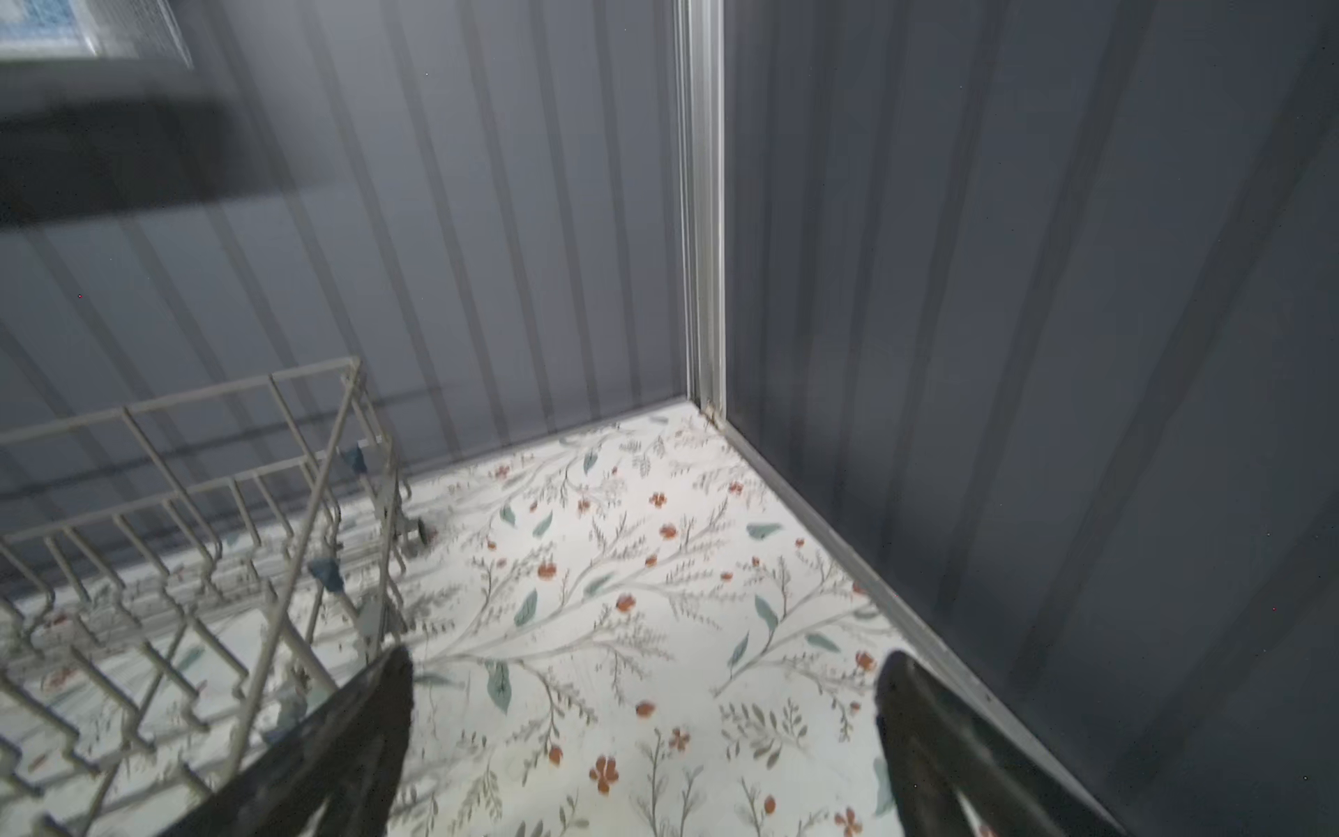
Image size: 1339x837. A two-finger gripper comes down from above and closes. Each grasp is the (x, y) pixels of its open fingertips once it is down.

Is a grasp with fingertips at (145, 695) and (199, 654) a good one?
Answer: Yes

